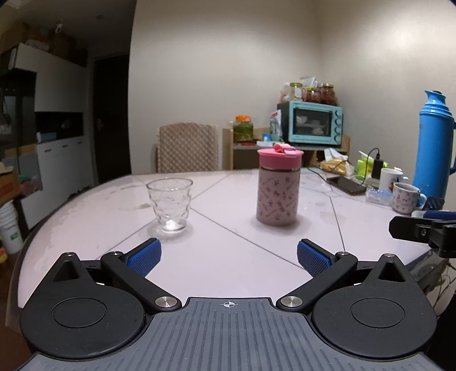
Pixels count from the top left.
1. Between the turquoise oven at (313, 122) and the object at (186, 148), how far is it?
The estimated distance from the turquoise oven at (313, 122) to the object at (186, 148) is 909 mm.
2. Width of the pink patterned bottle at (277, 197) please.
The pink patterned bottle at (277, 197) is approximately 80 mm in width.
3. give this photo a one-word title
kitchen
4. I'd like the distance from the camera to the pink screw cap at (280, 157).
The z-distance from the camera to the pink screw cap at (280, 157) is 368 mm.
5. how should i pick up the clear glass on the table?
grip it gently around the sides and keep it upright, since it could break if squeezed too hard.
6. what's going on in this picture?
a robot gripper with dark, blue-tipped fingers is in front of a big white table holding a clear glass, a pink-lidded container and some other items, with kitchen-like furniture behind.
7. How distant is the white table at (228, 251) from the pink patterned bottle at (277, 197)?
The direct distance between the pink patterned bottle at (277, 197) and the white table at (228, 251) works out to 138 mm.
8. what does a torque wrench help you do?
it lets you tighten a bolt to a set amount of turning force.
